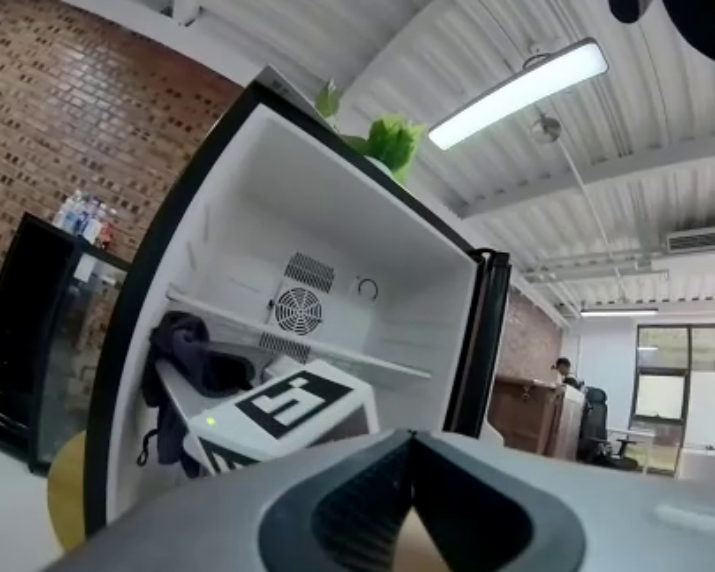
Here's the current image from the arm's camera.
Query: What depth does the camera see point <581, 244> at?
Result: approximately 8.5 feet
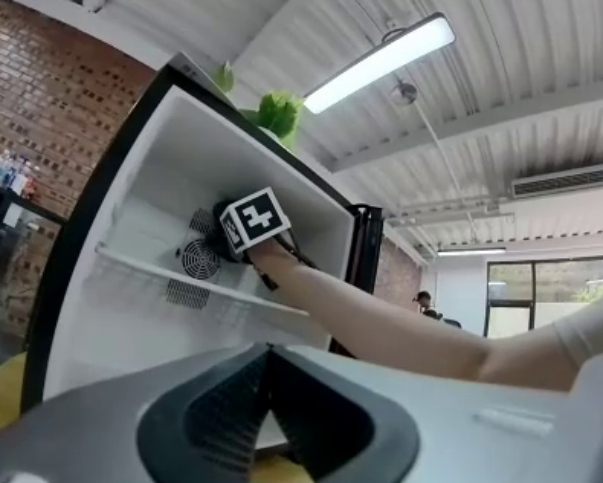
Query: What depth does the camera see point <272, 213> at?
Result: approximately 1.0 feet
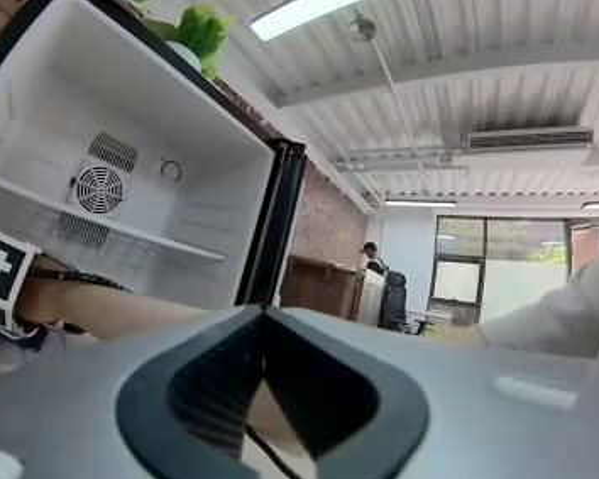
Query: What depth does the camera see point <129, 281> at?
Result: approximately 1.4 feet
